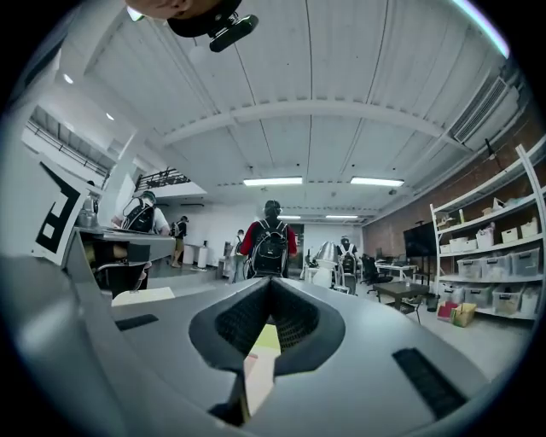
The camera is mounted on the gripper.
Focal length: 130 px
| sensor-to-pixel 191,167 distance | 8.9 feet |
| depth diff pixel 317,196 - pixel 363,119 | 8.6 feet |
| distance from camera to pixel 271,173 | 9.8 feet |
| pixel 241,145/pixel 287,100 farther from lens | Pixel 241,145 |
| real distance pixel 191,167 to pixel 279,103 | 8.2 feet |
